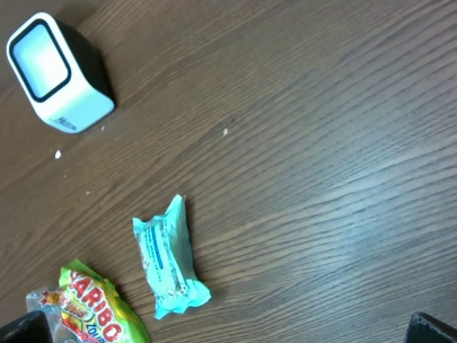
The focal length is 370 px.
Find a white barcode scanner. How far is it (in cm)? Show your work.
Location: (54, 60)
Opposite edges: (24, 91), (97, 52)
Apparent size = √((97 − 24)² + (91 − 52)²) = 83 px
True size ≈ 10.7 cm
Distance = focal length × true size ÷ apparent size = 370 × 10.7 ÷ 83 = 47.7 cm
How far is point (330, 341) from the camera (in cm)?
34.1
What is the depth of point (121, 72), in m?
0.490
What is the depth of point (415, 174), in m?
0.323
